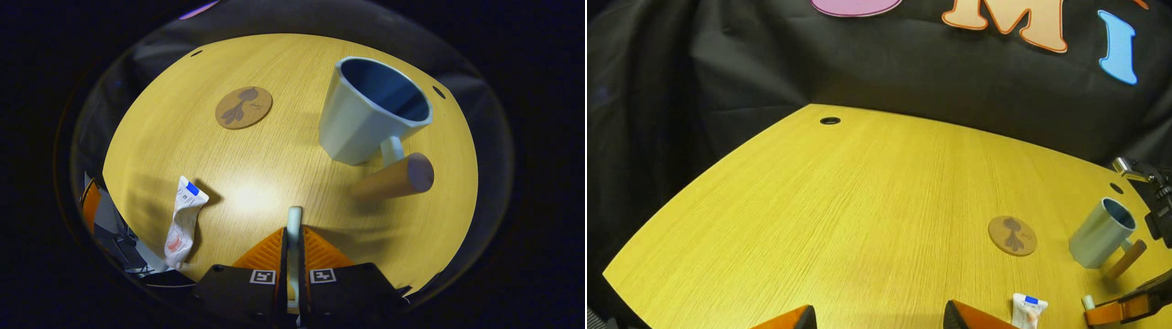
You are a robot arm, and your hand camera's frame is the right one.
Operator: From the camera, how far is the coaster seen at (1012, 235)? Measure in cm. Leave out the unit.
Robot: 32.1
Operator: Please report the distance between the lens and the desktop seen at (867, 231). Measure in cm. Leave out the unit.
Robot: 31.6
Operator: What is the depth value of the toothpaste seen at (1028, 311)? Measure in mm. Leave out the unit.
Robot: 197
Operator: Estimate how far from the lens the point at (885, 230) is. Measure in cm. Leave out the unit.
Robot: 32.0
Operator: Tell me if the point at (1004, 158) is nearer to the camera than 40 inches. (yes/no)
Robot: Yes.
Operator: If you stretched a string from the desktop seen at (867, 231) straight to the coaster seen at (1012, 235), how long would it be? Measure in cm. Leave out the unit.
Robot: 21.7
